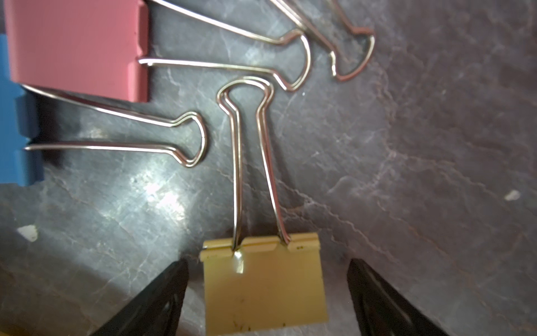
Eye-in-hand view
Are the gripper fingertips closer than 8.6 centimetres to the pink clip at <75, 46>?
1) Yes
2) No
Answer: 2)
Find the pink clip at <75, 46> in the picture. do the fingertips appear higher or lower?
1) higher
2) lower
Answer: 2)
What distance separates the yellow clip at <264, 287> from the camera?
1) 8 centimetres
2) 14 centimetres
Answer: 1)
